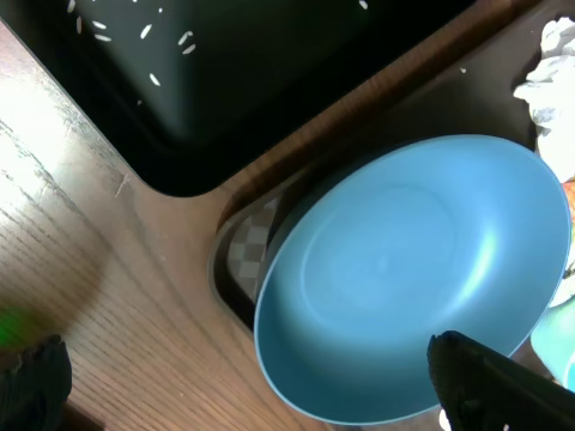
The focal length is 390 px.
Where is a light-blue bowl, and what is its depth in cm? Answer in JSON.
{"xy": [424, 252], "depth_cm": 27.1}
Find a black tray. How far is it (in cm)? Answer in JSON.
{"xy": [261, 79], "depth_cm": 20.2}
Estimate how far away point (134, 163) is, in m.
0.172
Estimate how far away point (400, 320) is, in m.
0.292
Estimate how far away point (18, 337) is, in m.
0.238
